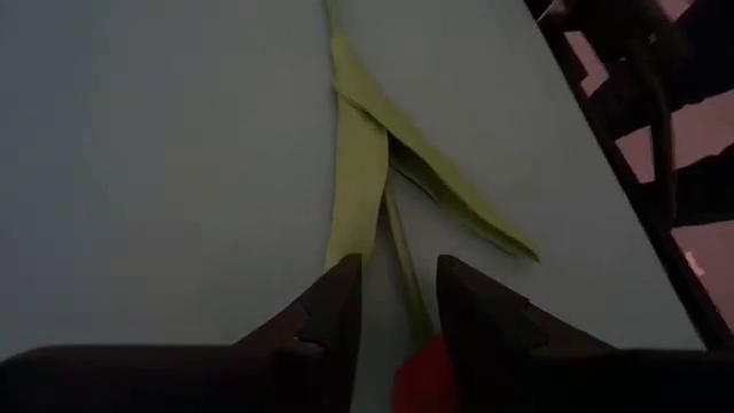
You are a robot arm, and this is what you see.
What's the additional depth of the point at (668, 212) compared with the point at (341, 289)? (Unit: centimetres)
About 5.9 cm further away.
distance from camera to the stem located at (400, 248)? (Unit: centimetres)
11.8 cm or so.
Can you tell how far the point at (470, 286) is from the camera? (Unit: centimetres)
Maybe 8.2 cm.
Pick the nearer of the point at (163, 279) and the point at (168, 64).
the point at (163, 279)
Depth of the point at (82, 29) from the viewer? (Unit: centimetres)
That's 12.8 cm.
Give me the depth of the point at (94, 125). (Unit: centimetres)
About 11.8 cm from the camera.
